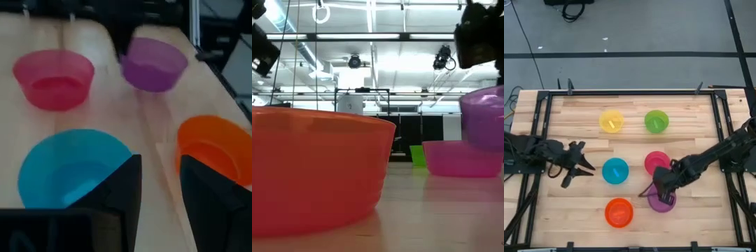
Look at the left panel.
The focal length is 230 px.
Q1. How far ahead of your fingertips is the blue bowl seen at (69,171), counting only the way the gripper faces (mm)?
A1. ~144 millimeters

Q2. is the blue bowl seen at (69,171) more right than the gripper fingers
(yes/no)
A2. no

